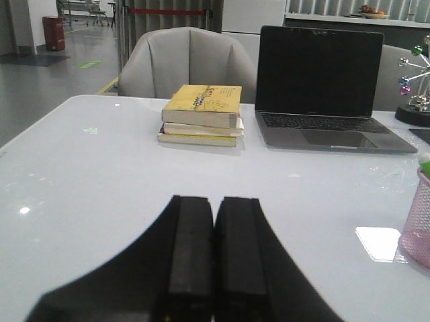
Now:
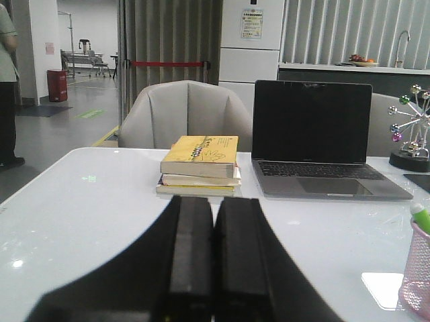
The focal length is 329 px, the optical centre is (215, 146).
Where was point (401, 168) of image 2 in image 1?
[407, 122]
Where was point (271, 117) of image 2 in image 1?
[277, 67]
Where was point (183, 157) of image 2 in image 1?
[185, 105]
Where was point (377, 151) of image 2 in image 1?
[383, 106]
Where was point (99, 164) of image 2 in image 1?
[99, 112]
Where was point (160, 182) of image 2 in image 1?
[161, 131]
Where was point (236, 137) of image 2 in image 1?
[240, 88]
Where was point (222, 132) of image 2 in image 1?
[224, 82]
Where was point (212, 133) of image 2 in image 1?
[215, 83]
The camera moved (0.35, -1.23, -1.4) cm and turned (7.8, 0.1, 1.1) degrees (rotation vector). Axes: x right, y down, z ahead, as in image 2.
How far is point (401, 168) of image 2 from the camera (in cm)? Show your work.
Same point in image 1: (407, 122)
Lens distortion: small
With the camera's turn undone = (407, 122) rotated by (-7.8, -0.1, -1.1) degrees = (406, 163)
Shift in x = 406 − 401 = 5 px, too small to triangulate
Depth ≈ 87.0 cm
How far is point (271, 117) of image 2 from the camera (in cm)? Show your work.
Same point in image 1: (277, 67)
Lens distortion: small
With the camera's turn undone = (277, 67) rotated by (-7.8, -0.1, -1.1) degrees = (274, 112)
Shift in y = 112 − 117 = -5 px, too small to triangulate
Depth ≈ 83.6 cm
